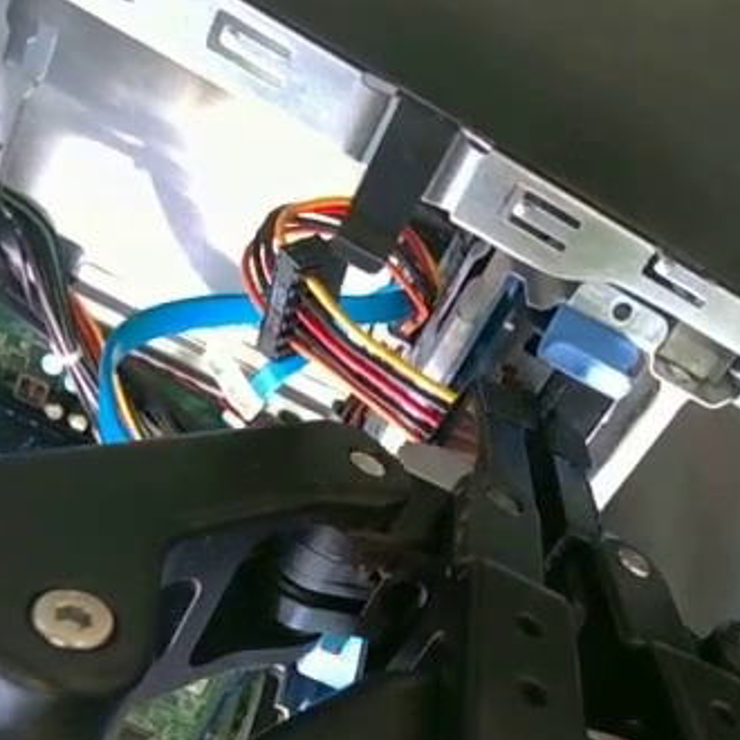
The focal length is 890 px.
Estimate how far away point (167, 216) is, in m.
0.306
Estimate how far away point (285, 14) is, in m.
0.116
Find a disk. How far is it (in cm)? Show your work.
Location: (581, 355)
Endpoints: (542, 325), (635, 375)
Size in pixels = sqrt((635 - 542)**2 + (375 - 325)**2) = 106 px
True size ~ 1.8 cm
Distance from the camera = focal length * true size / size in pixels = 890 * 1.8 / 106 = 15.1 cm
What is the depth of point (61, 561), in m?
0.077
